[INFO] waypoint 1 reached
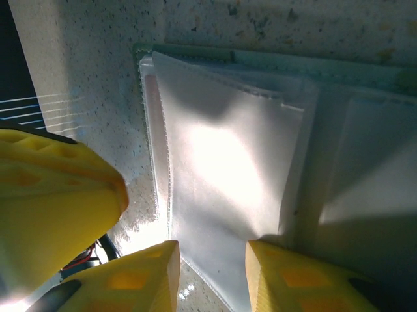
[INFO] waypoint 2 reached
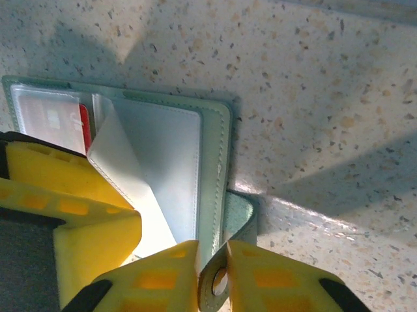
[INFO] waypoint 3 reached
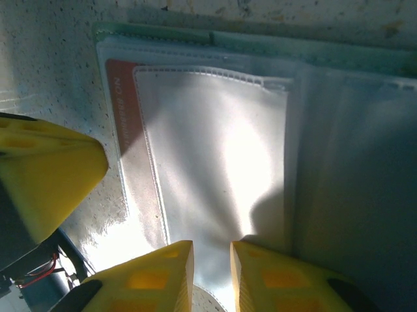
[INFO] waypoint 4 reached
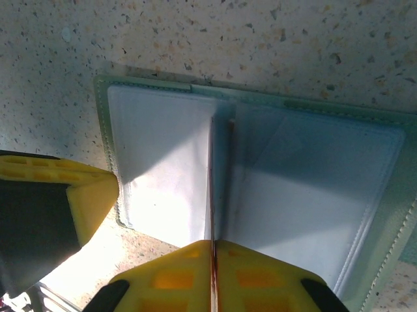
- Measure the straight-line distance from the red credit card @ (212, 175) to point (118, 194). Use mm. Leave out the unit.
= 66
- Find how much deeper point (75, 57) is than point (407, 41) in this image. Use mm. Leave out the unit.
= 65
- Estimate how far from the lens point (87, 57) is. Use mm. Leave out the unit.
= 146
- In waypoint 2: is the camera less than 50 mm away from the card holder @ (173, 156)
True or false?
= false
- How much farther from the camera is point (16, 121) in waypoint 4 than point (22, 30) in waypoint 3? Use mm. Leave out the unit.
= 27
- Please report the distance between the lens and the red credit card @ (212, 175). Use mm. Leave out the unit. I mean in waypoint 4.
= 126
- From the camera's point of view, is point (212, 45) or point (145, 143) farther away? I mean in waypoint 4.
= point (145, 143)
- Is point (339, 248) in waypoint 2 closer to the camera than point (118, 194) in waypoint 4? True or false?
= true
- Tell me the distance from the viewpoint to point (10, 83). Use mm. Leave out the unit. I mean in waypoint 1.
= 508
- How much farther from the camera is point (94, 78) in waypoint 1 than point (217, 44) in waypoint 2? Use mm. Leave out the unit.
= 92
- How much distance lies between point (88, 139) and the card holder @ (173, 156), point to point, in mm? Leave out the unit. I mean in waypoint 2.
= 54
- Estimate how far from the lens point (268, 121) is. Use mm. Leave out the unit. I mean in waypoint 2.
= 102
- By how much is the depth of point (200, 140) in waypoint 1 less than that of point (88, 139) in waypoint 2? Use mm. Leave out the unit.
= 41
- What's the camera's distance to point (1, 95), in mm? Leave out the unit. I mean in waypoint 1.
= 516
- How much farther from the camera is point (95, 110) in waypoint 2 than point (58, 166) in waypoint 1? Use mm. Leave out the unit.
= 38
